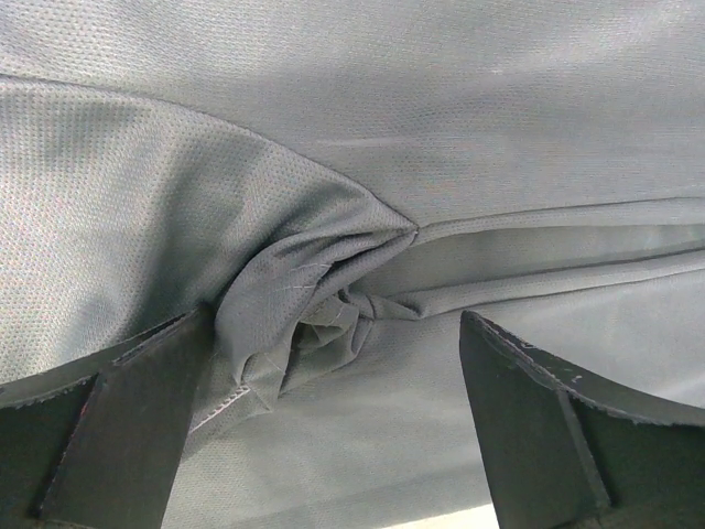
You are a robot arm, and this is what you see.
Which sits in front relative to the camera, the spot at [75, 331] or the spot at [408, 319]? The spot at [75, 331]
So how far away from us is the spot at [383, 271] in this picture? 16.4 centimetres
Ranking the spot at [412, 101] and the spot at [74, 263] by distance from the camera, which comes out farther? The spot at [412, 101]
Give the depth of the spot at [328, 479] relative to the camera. 19.3 centimetres
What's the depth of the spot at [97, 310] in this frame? 12.2 centimetres
